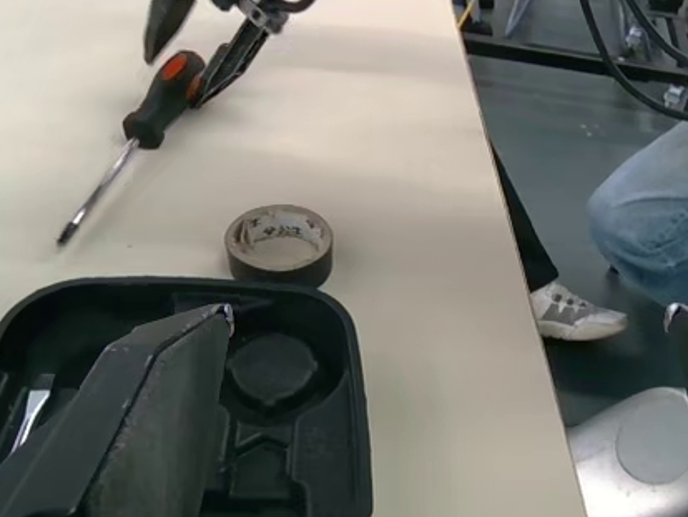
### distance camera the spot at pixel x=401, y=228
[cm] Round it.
36 cm

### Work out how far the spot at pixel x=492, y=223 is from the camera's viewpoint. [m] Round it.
0.36 m

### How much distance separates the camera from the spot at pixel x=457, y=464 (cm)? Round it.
25 cm

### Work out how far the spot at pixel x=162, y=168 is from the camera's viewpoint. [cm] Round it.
39 cm

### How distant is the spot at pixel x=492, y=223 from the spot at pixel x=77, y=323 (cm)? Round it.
21 cm

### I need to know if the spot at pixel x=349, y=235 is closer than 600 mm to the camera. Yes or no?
yes

